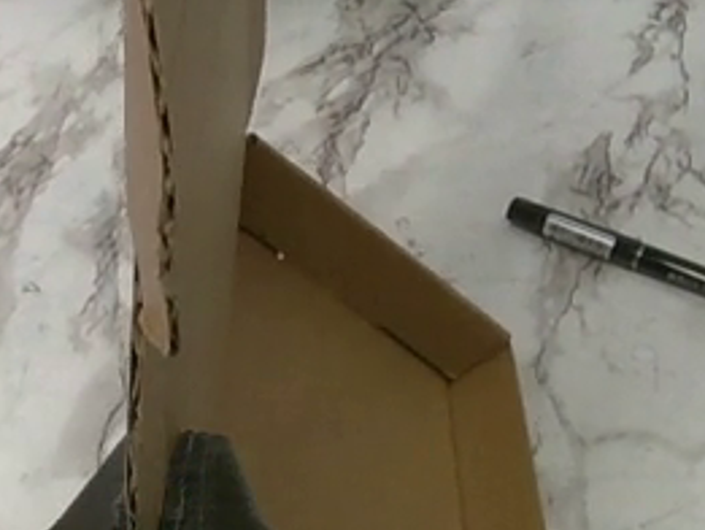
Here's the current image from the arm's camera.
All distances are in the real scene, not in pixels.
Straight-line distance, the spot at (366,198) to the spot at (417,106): 6.3 cm.
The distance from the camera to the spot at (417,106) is 51.1 cm.
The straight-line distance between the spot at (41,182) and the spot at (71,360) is 11.2 cm.
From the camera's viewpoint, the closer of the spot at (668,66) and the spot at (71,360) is the spot at (71,360).
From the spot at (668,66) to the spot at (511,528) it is 26.5 cm.
